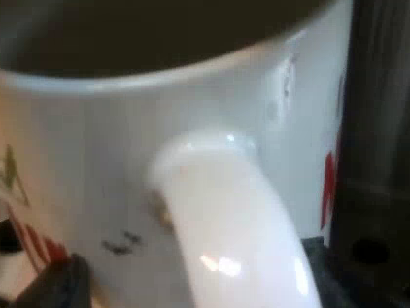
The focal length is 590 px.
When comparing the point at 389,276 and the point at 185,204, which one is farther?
the point at 389,276

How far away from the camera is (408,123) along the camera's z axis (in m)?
0.186

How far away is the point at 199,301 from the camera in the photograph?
91 millimetres

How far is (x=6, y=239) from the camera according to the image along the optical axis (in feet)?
0.661

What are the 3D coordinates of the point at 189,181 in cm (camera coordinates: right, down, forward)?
(-0.3, 0.5, 10.1)

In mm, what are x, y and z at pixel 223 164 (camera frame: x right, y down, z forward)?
(3, 2, 103)

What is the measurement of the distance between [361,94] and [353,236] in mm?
45

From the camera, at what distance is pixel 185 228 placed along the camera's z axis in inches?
3.78

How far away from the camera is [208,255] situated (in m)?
0.093

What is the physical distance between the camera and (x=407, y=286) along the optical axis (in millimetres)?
176

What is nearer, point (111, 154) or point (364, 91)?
point (111, 154)

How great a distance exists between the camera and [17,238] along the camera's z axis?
20.1 cm

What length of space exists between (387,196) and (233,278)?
0.414 feet

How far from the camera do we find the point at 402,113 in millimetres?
184

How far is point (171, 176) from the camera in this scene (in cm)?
10.3

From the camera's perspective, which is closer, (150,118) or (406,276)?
(150,118)

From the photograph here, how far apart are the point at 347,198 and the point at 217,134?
0.111 m

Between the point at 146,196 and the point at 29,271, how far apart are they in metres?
0.096

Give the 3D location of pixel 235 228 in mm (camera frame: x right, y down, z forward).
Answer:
(5, 12, 95)

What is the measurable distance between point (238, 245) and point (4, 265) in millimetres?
122
